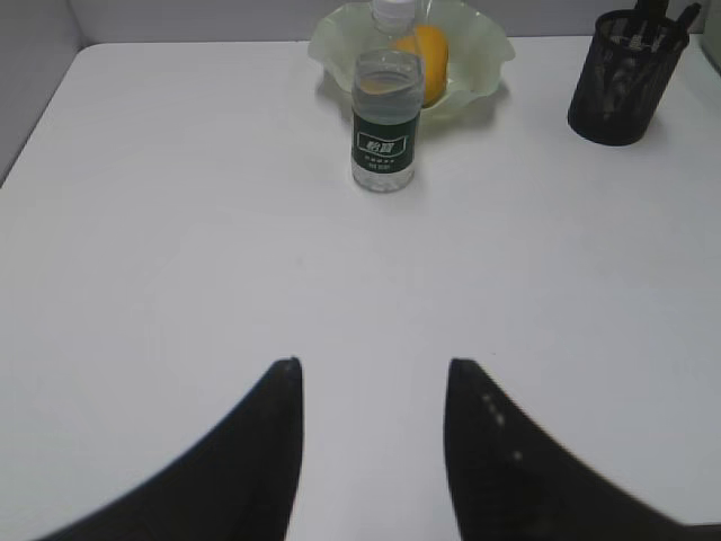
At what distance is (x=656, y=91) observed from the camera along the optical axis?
518 mm

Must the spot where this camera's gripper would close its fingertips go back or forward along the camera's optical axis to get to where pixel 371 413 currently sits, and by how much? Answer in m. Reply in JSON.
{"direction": "forward", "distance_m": 0.244}

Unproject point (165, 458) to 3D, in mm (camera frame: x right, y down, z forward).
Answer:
(-120, 127, 343)

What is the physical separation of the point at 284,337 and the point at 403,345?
0.285ft

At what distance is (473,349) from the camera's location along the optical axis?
398 mm

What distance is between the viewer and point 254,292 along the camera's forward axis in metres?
0.430

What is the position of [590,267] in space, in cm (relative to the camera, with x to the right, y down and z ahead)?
(18.6, 1.4, 45.1)

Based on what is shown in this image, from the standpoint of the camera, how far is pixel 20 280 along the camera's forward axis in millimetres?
435

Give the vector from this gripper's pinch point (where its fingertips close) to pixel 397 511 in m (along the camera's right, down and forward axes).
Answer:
(0.019, 0.120, 0.205)

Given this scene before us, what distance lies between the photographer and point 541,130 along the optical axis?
0.575 m

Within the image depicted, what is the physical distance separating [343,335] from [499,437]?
0.323m

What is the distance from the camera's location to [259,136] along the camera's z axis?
56.1cm

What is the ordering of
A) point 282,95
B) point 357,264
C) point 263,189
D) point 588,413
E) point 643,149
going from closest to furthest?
point 588,413, point 357,264, point 263,189, point 643,149, point 282,95

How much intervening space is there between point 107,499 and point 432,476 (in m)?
0.192

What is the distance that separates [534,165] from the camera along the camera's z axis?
53.7 centimetres

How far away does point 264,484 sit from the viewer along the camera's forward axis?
0.275ft

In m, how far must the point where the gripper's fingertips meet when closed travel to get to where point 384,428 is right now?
0.252

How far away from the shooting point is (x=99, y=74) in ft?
2.076

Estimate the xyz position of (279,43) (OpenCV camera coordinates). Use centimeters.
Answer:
(-9.9, -25.5, 68.5)

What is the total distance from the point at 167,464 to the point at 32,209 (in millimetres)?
279

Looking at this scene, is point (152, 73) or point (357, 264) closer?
point (357, 264)

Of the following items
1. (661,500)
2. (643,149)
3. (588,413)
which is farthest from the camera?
(643,149)

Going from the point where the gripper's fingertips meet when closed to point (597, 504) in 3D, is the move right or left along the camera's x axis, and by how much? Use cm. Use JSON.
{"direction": "right", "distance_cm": 2.7}

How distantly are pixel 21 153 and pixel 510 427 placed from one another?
58.3 cm

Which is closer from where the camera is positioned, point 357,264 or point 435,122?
point 357,264

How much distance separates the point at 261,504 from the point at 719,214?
0.533m
